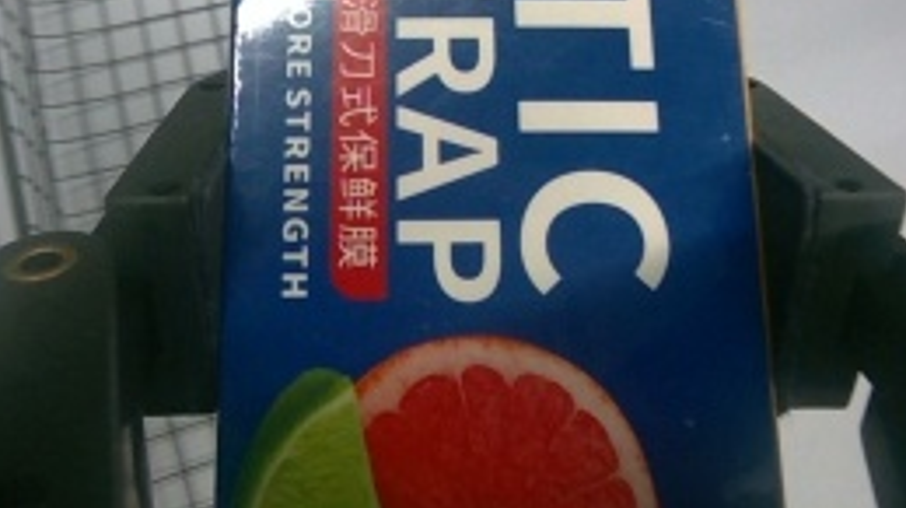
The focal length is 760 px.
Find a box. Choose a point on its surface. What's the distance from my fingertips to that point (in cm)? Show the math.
Where the fingertips would meet: at (457, 114), depth ~ 10.8 cm
Box: at (498, 397), depth ~ 6.0 cm
Ahead = object depth - fingertip depth = 6.0 - 10.8 = -4.8 cm
Right of the fingertips ~ 0.1 cm
Down from the fingertips ~ 2.5 cm
Total distance = sqrt(ahead**2 + right**2 + down**2) = sqrt((-4.8)**2 + 0.1**2 + 2.5**2) = 5.4 cm
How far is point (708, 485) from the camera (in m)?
0.060
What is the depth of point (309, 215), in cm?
6.3
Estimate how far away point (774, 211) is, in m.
0.062
